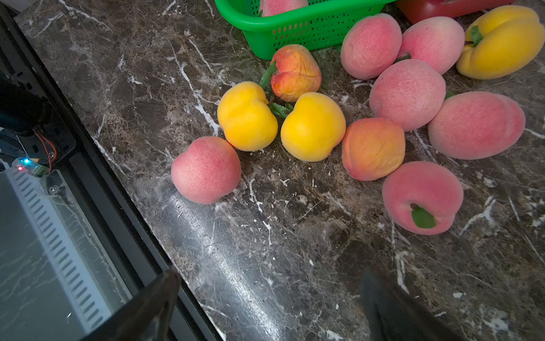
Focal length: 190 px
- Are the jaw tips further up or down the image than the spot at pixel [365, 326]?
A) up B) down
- A)
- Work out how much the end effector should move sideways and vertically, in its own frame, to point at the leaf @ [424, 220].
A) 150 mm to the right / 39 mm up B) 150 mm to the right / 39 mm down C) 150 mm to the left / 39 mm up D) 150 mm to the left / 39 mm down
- B)
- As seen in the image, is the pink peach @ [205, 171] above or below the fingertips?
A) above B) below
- A)
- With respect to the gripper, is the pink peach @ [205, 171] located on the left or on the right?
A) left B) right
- A)
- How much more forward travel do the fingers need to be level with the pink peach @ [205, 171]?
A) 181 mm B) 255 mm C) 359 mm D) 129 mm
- D)
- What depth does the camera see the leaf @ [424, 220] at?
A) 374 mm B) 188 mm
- B)
